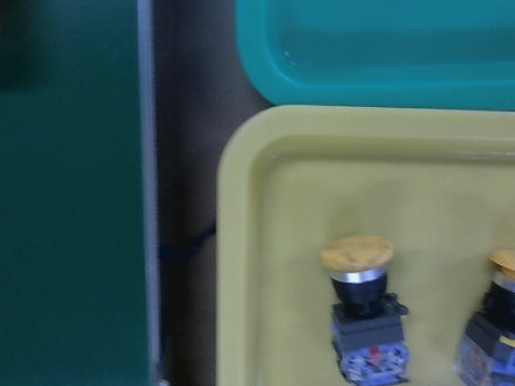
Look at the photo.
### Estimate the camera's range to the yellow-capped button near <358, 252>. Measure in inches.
About 10.6 inches from the camera.

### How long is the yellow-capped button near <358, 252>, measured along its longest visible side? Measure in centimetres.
I make the yellow-capped button near <358, 252> about 3.6 centimetres.

